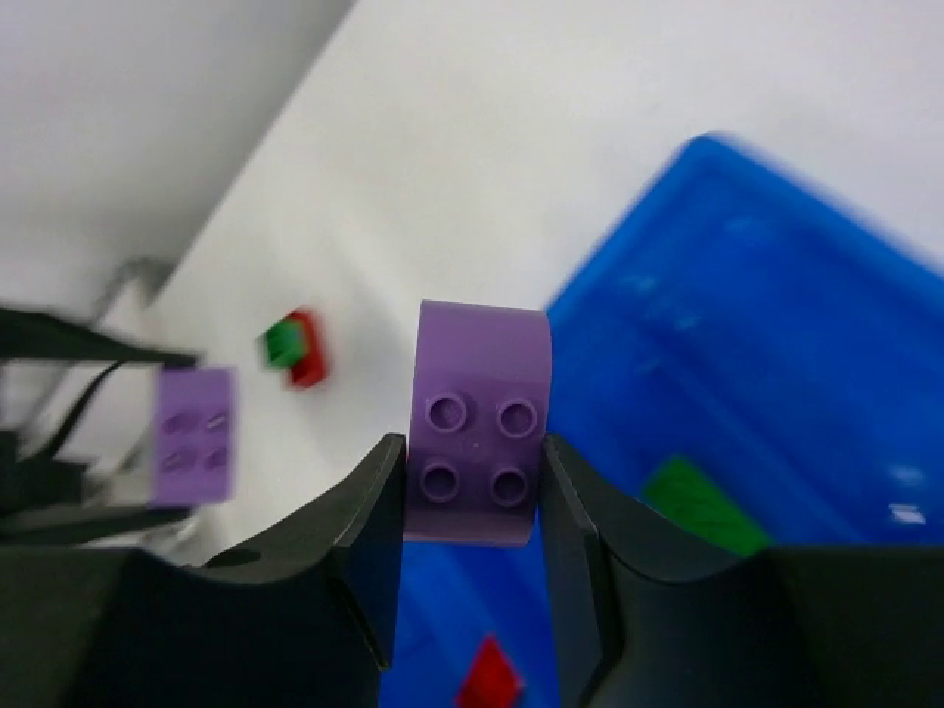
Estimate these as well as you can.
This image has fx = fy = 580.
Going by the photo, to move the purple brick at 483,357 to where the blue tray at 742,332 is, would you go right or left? Right
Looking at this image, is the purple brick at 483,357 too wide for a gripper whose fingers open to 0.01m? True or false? True
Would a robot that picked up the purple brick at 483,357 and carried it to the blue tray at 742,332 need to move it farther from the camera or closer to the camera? Farther
